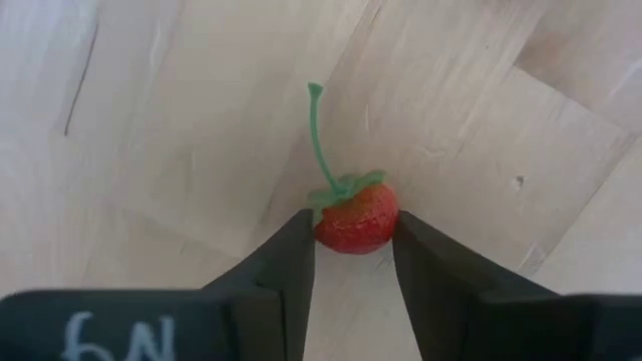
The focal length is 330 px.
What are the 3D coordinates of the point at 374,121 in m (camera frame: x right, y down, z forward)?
(0.016, -0.017, 0.094)

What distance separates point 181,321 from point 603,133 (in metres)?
0.120

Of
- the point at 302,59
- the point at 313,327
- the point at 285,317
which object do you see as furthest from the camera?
the point at 313,327

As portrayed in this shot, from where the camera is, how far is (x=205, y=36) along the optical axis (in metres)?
0.088

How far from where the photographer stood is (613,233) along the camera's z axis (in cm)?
10.3

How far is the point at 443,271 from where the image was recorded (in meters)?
0.073

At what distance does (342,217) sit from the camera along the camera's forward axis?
9.5 cm

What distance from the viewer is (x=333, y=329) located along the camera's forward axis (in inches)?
4.34

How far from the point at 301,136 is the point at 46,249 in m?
0.088

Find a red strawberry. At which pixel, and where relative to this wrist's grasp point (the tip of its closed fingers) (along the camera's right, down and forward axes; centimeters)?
(353, 213), offset (-0.1, -0.9, -1.4)

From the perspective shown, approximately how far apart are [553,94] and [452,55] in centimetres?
3.2

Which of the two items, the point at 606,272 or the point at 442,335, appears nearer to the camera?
the point at 442,335

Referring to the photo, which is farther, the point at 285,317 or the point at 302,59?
the point at 302,59

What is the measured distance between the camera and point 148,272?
0.104 meters

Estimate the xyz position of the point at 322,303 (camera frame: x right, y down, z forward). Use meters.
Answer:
(0.001, 0.041, 0.108)

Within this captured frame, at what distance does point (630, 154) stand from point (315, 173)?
0.311ft

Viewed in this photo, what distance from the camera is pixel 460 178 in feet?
0.323

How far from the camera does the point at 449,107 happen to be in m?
0.093
